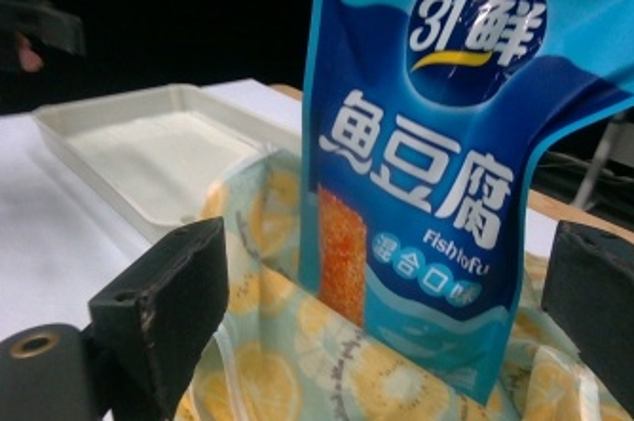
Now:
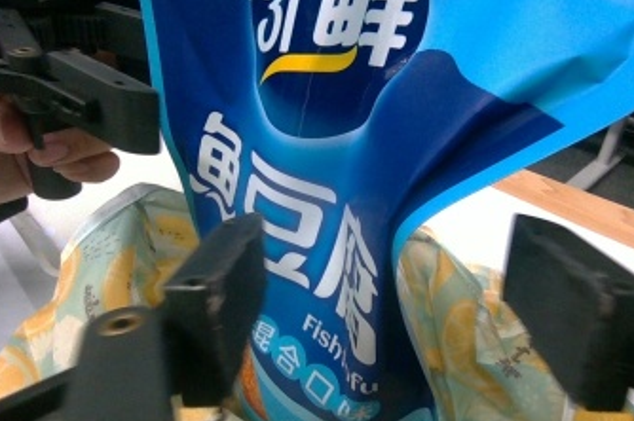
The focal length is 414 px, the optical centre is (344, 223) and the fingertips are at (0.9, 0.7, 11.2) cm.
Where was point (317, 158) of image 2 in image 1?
[451, 120]
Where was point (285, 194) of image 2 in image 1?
[424, 144]
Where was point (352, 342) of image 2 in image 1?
[476, 235]
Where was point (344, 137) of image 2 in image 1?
[473, 108]
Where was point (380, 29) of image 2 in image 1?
[509, 42]
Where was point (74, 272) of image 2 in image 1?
[223, 201]
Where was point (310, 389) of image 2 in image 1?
[427, 282]
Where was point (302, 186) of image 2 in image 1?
[438, 139]
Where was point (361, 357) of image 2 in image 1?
[484, 243]
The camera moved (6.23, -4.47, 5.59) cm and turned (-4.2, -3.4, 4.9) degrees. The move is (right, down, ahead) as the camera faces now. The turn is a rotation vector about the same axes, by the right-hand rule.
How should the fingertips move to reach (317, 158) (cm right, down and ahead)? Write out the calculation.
In image 1: (451, 120)
Lens distortion: small
Without the rotation = (451, 120) rotated by (4.2, 3.4, -4.9) degrees = (469, 75)
Disparity in x = 469 - 317 = 152 px
Pixels from centre = 469 - 344 = 125 px
Depth = (focal length × move right - pixels from centre × move ahead) / disparity = (414 × 6.23 - 125 × 5.59) / 152 = (2579.22 - 698.75) / 152 = 1880.47 / 152 = 12.4 cm
Right of the camera = (x - centre x) × depth / focal length = (317 - 344) × 12.4 / 414 = -0.8 cm
Down from the camera = (y - centre y) × depth / focal length = (158 - 223) × 12.4 / 414 = -1.9 cm
Offset = (right, down, depth) - fingertips = (-0.8, -1.9, 12.4) - (0.9, 0.7, 11.2) = (-1.7, -2.6, 1.2) cm
If I closed now, would that point be between the fingertips? no
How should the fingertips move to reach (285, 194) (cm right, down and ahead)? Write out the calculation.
In image 1: (424, 144)
Lens distortion: small
Without the rotation = (424, 144) rotated by (4.2, 3.4, -4.9) degrees = (443, 103)
Disparity in x = 443 - 285 = 158 px
Pixels from centre = 443 - 344 = 99 px
Depth = (focal length × move right - pixels from centre × move ahead) / disparity = (414 × 6.23 - 99 × 5.59) / 158 = (2579.22 - 553.41) / 158 = 2025.81 / 158 = 12.8 cm
Right of the camera = (x - centre x) × depth / focal length = (285 - 344) × 12.8 / 414 = -1.8 cm
Down from the camera = (y - centre y) × depth / focal length = (194 - 223) × 12.8 / 414 = -0.9 cm
Offset = (right, down, depth) - fingertips = (-1.8, -0.9, 12.8) - (0.9, 0.7, 11.2) = (-2.7, -1.6, 1.6) cm
If I closed now, would that point be between the fingertips? no
